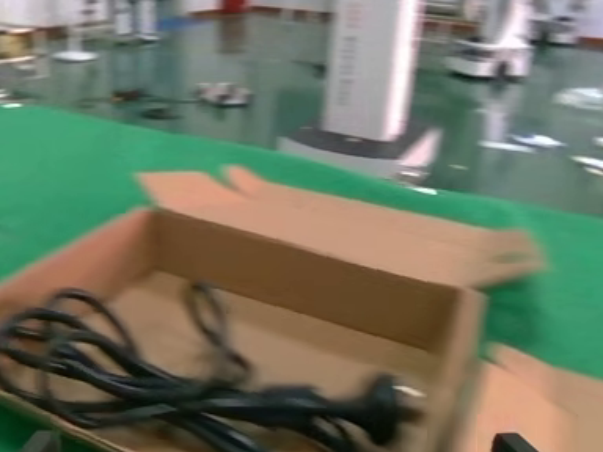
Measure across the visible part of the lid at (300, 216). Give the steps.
Actual size ≈ 30.8 cm
Edge pixels: (141, 181), (536, 270)
Size in pixels = √((536 − 141)² + (270 − 181)²) = 405 px
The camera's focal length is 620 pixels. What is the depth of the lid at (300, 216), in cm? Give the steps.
Depth = focal length × actual size / size in pixels = 620 × 30.8 / 405 = 47.2 cm
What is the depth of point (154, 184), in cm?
52.6
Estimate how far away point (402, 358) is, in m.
0.40
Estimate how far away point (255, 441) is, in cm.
32.5
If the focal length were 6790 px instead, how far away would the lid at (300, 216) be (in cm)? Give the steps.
Depth = focal length × actual size / size in pixels = 6790 × 30.8 / 405 = 516.4 cm
